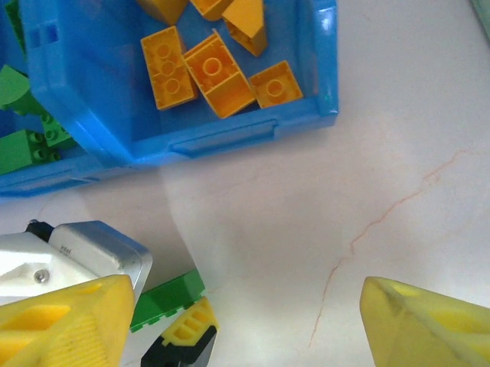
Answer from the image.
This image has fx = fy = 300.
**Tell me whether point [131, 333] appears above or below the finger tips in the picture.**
below

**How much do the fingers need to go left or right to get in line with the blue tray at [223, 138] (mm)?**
17 millimetres left

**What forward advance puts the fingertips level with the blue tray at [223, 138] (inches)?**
about 5.2 inches

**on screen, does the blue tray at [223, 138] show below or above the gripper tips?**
above

